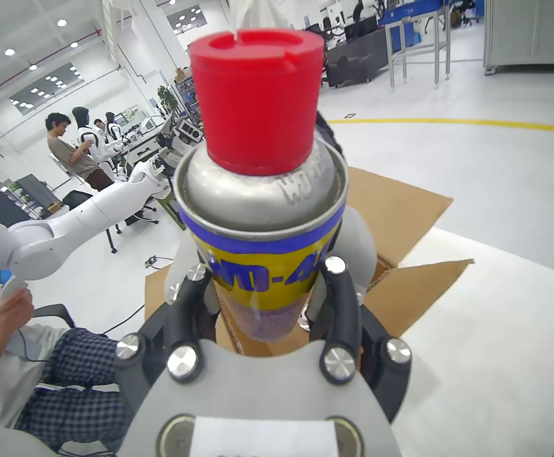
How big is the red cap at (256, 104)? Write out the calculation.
Actual span ≈ 4.2 cm
Opposite edges: (256, 29), (256, 175)
Apparent span = 175 − 29 = 146 px
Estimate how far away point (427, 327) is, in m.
0.330
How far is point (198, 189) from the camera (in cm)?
6.9
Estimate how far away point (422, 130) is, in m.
1.919
